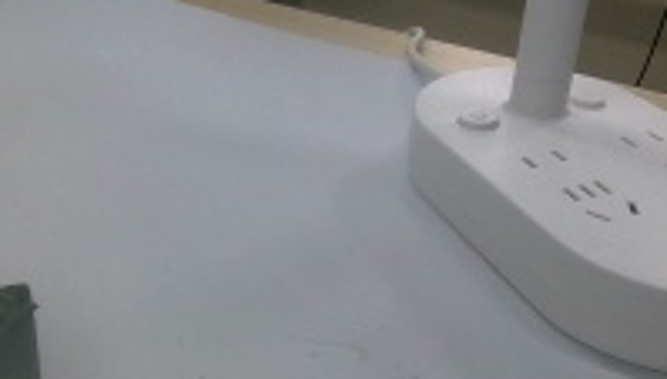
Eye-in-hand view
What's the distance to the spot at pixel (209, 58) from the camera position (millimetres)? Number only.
440
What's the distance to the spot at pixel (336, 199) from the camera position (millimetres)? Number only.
300
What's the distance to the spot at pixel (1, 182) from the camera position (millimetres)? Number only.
309
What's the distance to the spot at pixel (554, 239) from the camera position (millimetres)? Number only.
224
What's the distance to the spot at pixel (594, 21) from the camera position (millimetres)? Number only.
1447
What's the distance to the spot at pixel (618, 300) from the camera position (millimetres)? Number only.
210
